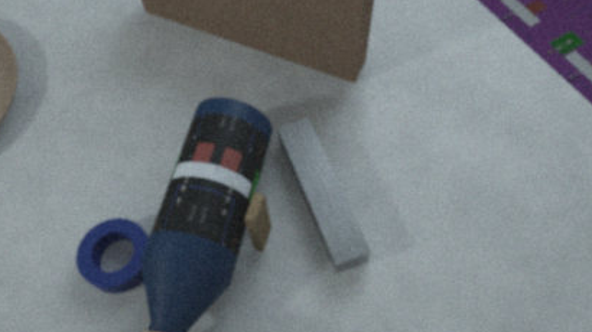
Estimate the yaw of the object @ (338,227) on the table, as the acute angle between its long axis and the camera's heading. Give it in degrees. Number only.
17
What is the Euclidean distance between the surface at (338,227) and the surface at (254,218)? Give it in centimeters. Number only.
7.2
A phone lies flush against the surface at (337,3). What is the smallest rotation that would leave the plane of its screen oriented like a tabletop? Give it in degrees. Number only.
90
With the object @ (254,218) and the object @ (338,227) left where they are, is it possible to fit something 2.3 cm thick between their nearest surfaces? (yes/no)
yes
